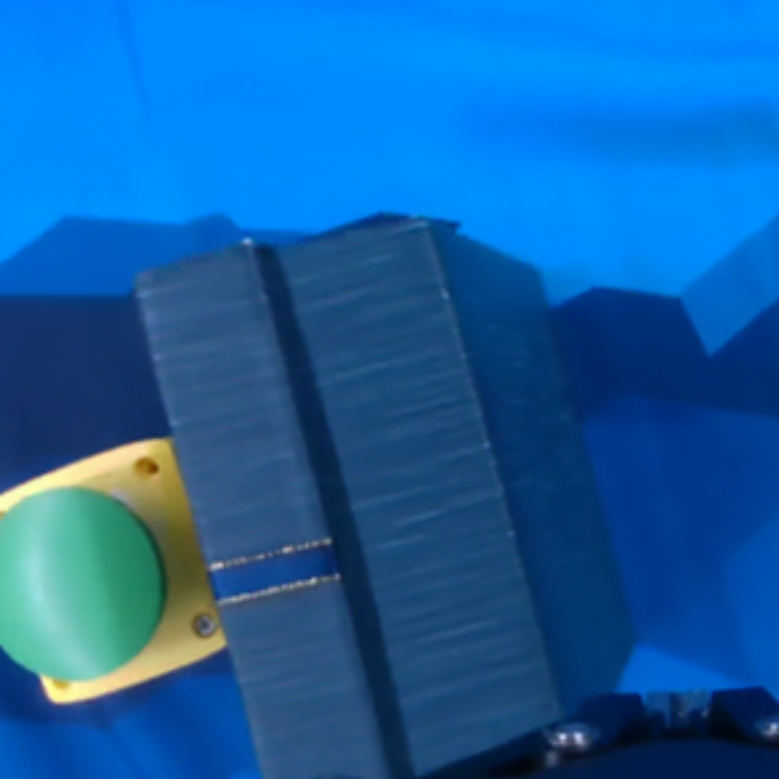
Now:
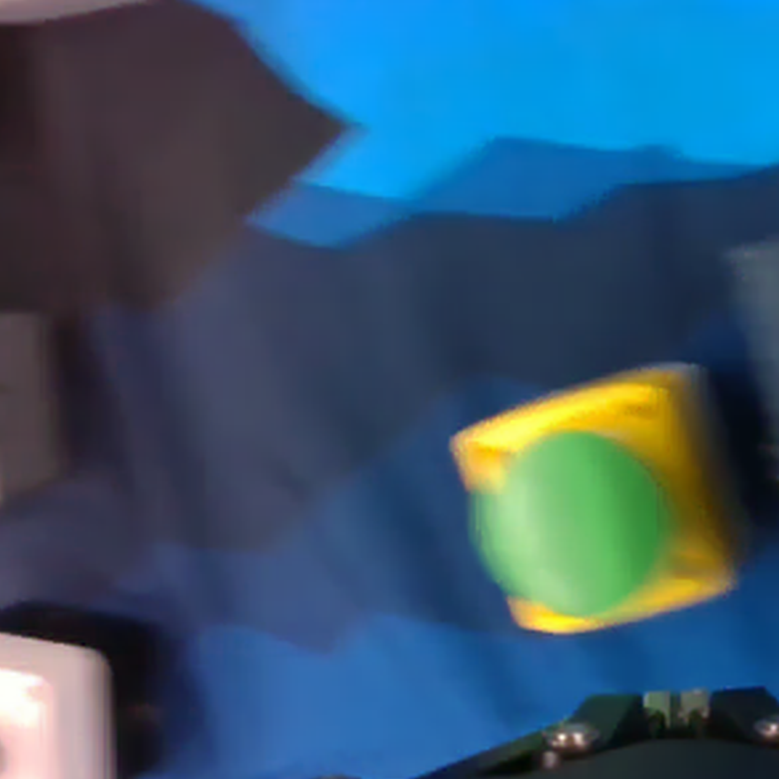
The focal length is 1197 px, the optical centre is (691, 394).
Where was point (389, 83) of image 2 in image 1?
out of view
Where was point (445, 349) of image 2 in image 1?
[16, 432]
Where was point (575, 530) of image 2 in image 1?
[67, 585]
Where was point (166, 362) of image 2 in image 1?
out of view
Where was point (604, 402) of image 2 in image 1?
[117, 460]
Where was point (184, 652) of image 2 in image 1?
out of view
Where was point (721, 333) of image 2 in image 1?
hidden
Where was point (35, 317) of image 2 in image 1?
out of view
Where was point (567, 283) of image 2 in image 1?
[133, 357]
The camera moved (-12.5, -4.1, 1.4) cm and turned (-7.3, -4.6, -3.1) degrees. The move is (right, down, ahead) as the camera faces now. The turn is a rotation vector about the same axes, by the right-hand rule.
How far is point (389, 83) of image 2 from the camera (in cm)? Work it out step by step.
Match in image 1: out of view, so can't triangulate
Depth by eye ≈ 45.4 cm
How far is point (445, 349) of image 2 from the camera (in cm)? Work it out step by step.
Match in image 1: (16, 432)
Lens distortion: small
Without the rotation = (16, 432) rotated by (7.3, 4.6, 3.1) degrees = (137, 248)
Parallax in x = 137 - 445 = -308 px
Pixels from centre = 137 - 691 = -554 px
Depth = (focal length * move right - pixels from centre * move ahead) / parallax = (1197 * (-12.5) - (-554) * 1.4) / (-308) = (-14962.5 - (-775.6)) / (-308) = -14186.9 / (-308) = 46.1 cm
